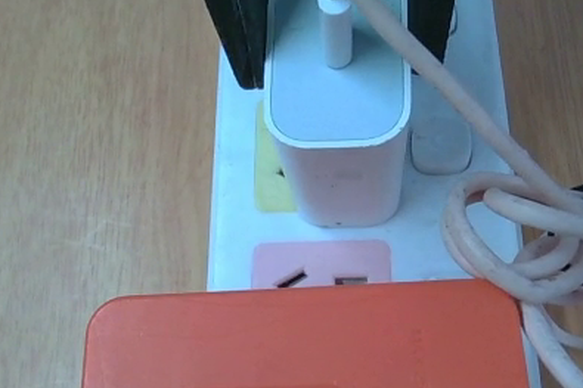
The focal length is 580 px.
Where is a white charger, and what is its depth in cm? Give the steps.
Position in the image: (337, 87)
Opposite edges: (266, 93), (411, 93)
Size in the image = 411 - 266 = 145 px
Actual size ~ 2.7 cm
Depth = focal length * actual size / size in the image = 580 * 2.7 / 145 = 10.8 cm
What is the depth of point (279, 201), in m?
0.15
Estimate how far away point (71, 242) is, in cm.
18.1
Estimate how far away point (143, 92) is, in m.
0.20
